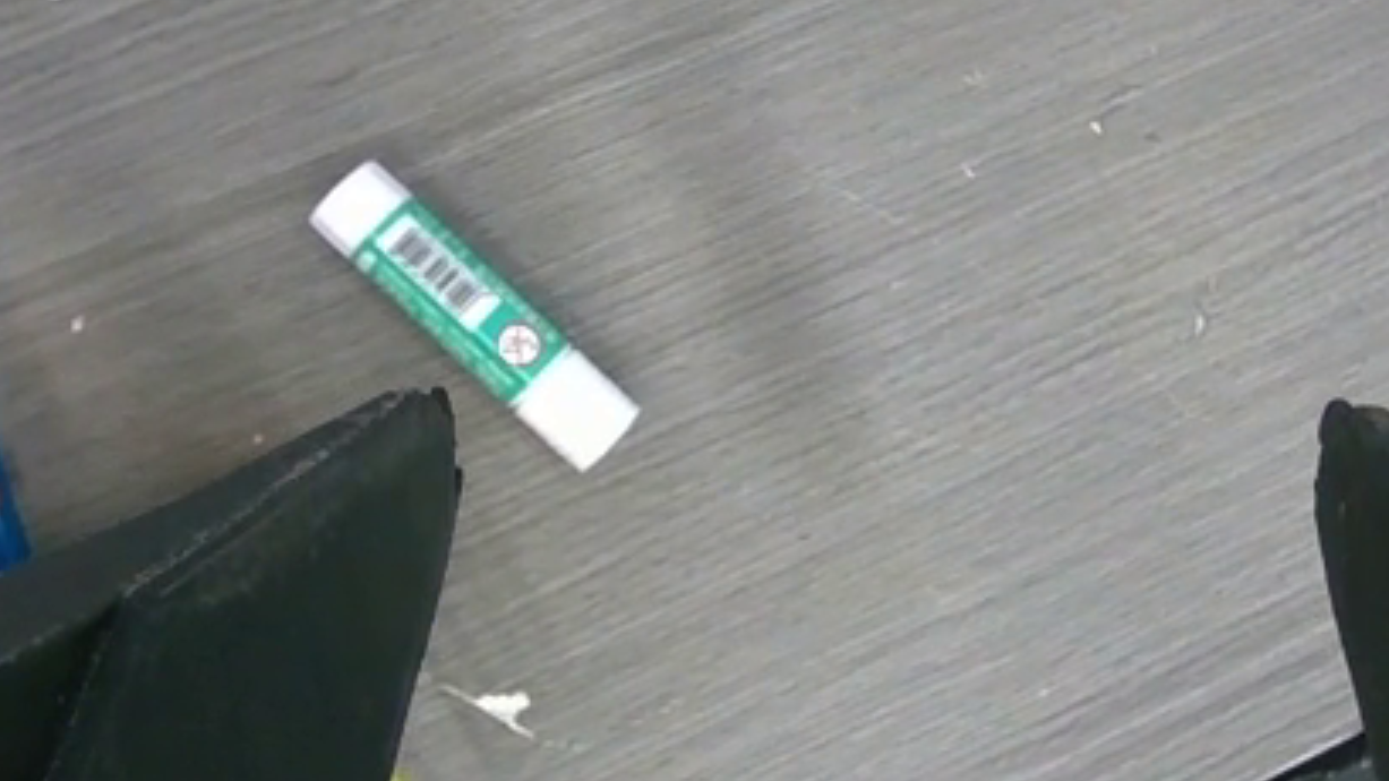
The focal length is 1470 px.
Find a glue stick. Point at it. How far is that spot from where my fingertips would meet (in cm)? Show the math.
Where the fingertips would meet: pixel (881, 423), depth: about 14.9 cm
Glue stick: pixel (371, 219), depth: about 31.6 cm
Ahead = object depth - fingertip depth = 31.6 - 14.9 = 16.7 cm
Right of the fingertips: about -11.2 cm
Down from the fingertips: about -2.4 cm
Distance = sqrt(ahead^2 + right^2 + down^2) = sqrt(16.7^2 + (-11.2)^2 + (-2.4)^2) = 20.3 cm
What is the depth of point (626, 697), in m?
0.345
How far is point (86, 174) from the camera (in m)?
0.320
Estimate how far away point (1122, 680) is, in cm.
36.9
